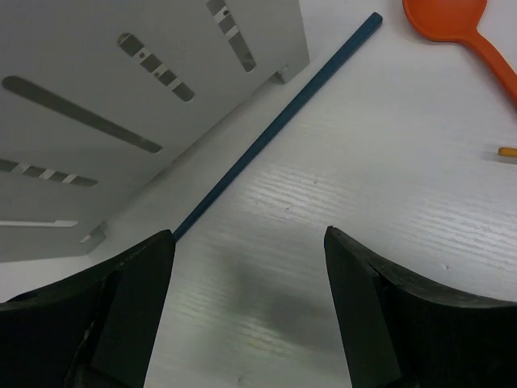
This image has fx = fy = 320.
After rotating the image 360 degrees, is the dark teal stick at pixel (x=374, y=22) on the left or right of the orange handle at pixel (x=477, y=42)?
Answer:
left
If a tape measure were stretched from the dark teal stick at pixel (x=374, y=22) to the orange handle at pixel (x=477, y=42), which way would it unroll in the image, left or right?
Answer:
right
